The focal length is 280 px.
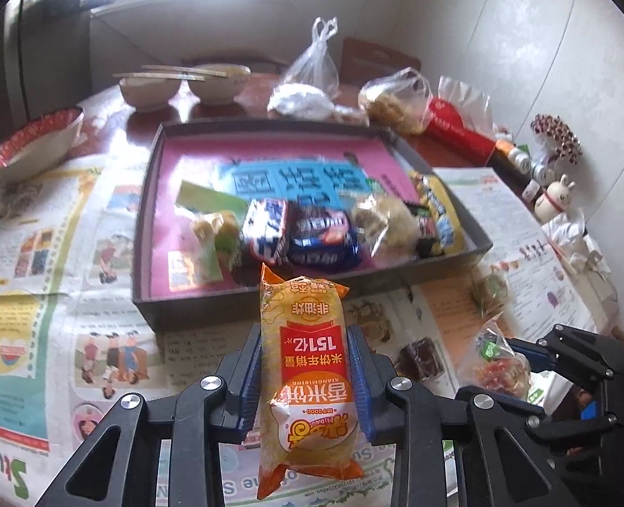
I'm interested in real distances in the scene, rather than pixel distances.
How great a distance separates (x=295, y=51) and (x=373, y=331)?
4.407ft

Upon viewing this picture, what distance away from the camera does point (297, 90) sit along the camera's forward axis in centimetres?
38.1

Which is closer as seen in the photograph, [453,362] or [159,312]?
[159,312]

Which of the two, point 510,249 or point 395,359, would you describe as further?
point 510,249

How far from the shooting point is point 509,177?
1.660 feet

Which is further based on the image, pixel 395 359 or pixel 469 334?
pixel 469 334

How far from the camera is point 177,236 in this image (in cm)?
19.4

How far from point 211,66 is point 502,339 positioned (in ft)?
1.93

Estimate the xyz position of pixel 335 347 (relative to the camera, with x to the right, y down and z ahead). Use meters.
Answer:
(0.009, 0.037, 0.105)

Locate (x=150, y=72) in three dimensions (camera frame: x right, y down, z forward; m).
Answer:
(-0.297, -0.339, 0.364)

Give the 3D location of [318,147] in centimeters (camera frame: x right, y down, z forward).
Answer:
(0.8, -13.3, 32.7)

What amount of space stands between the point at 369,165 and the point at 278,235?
0.704 ft

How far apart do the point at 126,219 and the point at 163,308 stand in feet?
0.41

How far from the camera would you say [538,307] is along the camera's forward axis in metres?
0.25

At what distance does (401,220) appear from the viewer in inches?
7.59

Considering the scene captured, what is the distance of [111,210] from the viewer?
207 millimetres

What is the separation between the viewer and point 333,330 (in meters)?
0.11

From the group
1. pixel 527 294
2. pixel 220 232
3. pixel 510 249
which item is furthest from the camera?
pixel 510 249

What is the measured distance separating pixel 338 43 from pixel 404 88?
955 millimetres

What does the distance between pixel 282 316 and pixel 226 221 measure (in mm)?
89

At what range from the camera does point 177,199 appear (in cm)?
19.5

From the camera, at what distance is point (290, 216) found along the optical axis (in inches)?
7.27

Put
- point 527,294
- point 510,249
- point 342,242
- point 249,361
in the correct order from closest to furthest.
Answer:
point 249,361
point 342,242
point 527,294
point 510,249
